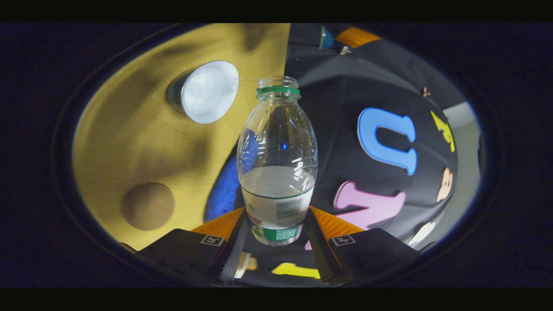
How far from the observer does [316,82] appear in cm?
48.4

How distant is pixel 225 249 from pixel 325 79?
73.5cm

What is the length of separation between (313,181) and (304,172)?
0.056ft

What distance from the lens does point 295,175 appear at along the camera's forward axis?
9.3 centimetres

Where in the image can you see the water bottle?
(277, 164)

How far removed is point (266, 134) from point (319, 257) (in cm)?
11.3

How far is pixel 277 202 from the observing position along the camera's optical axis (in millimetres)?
98

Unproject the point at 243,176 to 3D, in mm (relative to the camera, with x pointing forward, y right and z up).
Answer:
(101, -26, -9)

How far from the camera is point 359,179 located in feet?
1.238

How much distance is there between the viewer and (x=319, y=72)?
0.452 metres

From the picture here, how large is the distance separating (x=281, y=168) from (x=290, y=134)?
0.089 ft

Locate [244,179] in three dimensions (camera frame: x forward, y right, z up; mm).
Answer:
(101, -25, -13)

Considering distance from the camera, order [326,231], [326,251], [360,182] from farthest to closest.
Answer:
[360,182] → [326,231] → [326,251]

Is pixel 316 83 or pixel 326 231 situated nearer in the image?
pixel 326 231

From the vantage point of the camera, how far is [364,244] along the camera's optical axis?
0.172 feet

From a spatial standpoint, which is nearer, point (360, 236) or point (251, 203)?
point (360, 236)

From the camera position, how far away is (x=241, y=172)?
0.339 feet

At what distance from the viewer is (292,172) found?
92mm
